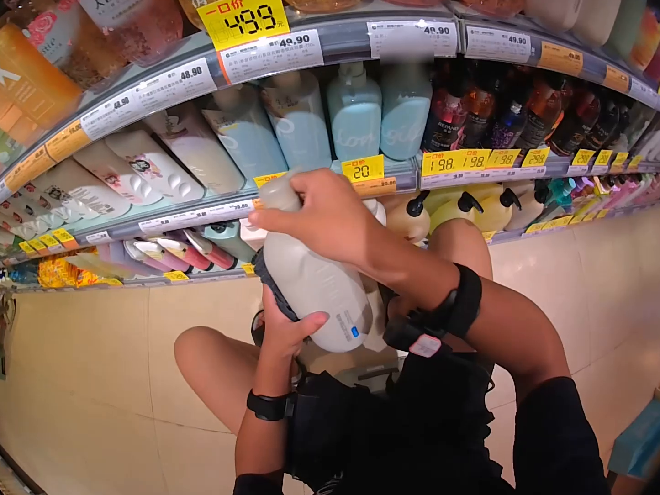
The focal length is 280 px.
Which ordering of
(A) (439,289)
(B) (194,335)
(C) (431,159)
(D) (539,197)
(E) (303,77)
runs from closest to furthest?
(A) (439,289)
(E) (303,77)
(B) (194,335)
(C) (431,159)
(D) (539,197)

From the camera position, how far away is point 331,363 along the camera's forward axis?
0.853 metres

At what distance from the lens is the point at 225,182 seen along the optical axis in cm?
44.4

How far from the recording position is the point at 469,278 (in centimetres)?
21.9

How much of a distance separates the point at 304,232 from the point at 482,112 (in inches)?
15.23

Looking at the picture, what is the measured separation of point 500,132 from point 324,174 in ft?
1.179

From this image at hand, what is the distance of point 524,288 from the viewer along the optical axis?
920 mm

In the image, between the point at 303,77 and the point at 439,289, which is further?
the point at 303,77

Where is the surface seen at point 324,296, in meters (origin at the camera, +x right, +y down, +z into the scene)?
(-0.005, 0.050, 0.284)

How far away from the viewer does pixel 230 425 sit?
1.232 feet

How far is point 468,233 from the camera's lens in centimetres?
41.3

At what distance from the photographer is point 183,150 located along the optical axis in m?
0.354

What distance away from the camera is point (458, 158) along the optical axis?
0.443 metres

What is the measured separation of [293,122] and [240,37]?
161 mm

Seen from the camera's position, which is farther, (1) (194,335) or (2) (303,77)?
(1) (194,335)

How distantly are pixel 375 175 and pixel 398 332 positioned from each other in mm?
297

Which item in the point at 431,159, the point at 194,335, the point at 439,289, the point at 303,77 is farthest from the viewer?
the point at 431,159

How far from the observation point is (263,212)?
9.70 inches

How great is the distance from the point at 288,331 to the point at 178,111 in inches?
11.82

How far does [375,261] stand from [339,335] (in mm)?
145

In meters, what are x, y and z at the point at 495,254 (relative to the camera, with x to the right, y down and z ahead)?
(0.654, 0.032, 0.967)

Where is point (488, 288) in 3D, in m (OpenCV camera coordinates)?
(0.142, 0.037, 0.219)

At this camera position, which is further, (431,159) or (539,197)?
(539,197)
